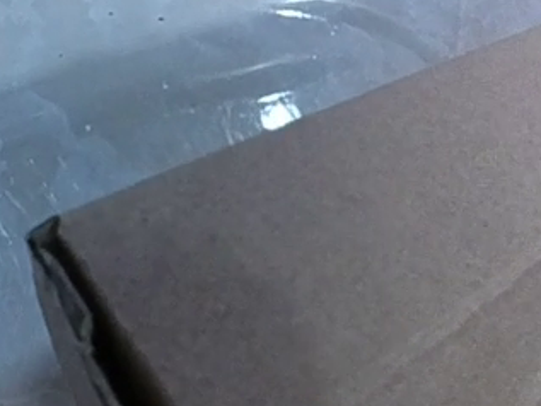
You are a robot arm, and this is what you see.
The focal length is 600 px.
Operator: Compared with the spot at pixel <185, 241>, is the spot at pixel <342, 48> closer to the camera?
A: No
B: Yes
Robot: A
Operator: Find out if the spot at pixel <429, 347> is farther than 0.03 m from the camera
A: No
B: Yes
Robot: B
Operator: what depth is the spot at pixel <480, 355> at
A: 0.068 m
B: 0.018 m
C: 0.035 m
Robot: A
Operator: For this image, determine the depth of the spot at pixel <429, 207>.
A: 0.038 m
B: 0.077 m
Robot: B
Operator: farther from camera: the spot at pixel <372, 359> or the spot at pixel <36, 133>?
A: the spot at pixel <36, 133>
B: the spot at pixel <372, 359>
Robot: A
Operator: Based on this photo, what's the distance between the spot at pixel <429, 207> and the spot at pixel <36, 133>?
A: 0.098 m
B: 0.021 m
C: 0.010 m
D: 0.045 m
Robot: A
